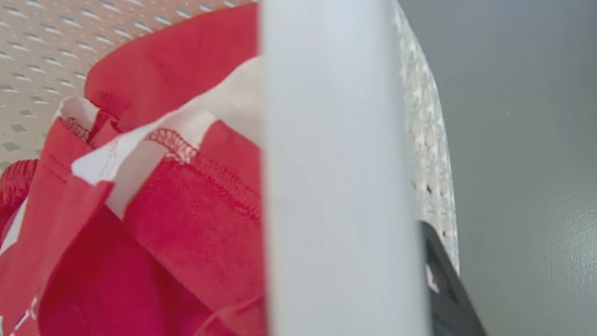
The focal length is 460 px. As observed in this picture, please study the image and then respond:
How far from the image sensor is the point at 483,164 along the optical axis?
173 mm

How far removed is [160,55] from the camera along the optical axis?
0.183 meters

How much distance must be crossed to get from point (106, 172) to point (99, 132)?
0.059 metres

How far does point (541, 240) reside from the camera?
158mm

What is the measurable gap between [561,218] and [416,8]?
0.357 feet

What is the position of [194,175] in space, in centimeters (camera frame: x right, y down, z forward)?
(-2.8, 0.2, 13.2)

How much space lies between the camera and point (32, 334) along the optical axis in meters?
0.159

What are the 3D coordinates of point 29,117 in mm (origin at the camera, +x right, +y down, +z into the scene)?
(-141, -26, 265)

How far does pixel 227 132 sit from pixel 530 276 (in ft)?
0.392

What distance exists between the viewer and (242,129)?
13.7 cm

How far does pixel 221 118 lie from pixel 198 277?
45 millimetres

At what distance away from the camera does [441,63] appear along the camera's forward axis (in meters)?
0.190

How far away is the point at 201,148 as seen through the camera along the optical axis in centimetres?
13.3

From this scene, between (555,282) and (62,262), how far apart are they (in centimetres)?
15.8

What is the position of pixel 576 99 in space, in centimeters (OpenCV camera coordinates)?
(10.5, -2.6, 16.2)

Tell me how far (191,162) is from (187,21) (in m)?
0.077

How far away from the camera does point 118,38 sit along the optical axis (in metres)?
0.220

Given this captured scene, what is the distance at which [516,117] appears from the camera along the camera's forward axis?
6.73 inches
